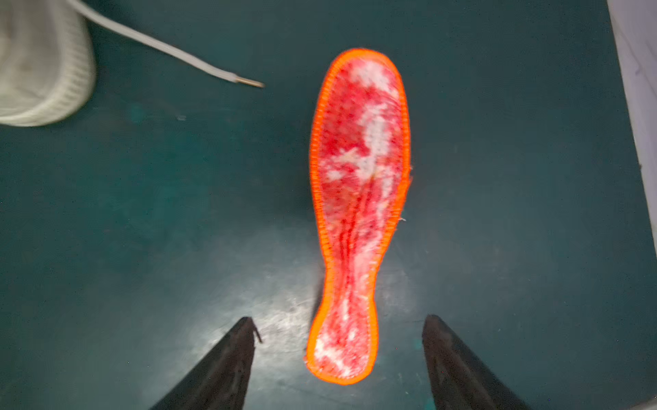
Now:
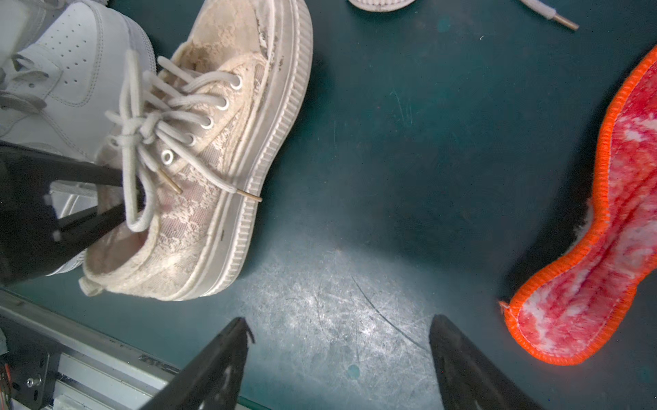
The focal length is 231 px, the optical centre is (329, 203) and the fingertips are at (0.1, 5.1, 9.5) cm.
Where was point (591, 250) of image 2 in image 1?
[339, 287]
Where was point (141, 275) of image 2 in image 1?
out of view
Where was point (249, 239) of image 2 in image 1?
out of view
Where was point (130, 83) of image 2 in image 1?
out of view
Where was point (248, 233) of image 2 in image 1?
out of view
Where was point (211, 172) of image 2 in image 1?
out of view
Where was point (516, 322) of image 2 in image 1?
[318, 369]
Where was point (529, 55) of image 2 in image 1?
[233, 121]
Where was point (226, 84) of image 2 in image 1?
out of view
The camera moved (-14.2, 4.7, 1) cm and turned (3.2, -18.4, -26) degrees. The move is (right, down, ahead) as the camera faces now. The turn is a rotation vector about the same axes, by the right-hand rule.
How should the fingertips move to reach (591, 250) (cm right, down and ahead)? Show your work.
Match in image 1: (339, 287)
Lens distortion: small
Without the rotation = (339, 287) rotated by (-3.2, 18.4, 26) degrees = (371, 318)
Shift in x = 371 - 591 = -220 px
Pixels from centre = 371 - 329 = 42 px
Depth = (focal length * move right - pixels from centre * move ahead) / shift = (231 * (-14.2) - 42 * 1) / (-220) = (-3280.2 - 42) / (-220) = -3322.2 / (-220) = 15.1 cm
Right of the camera ~ 17.3 cm
Down from the camera ~ 2.9 cm
Offset = (right, down, depth) - fingertips = (17.3, 2.9, 15.1) - (0.1, 5.1, 9.5) = (17.2, -2.2, 5.6) cm
Between the fingers? no
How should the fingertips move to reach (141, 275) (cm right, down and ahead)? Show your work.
Match in image 1: out of view, so can't triangulate
Estimated depth ~ 16.2 cm
Right of the camera ~ -13.3 cm
Down from the camera ~ 4.7 cm
Offset = (right, down, depth) - fingertips = (-13.3, 4.7, 16.2) - (0.1, 5.1, 9.5) = (-13.4, -0.4, 6.7) cm
Between the fingers? no
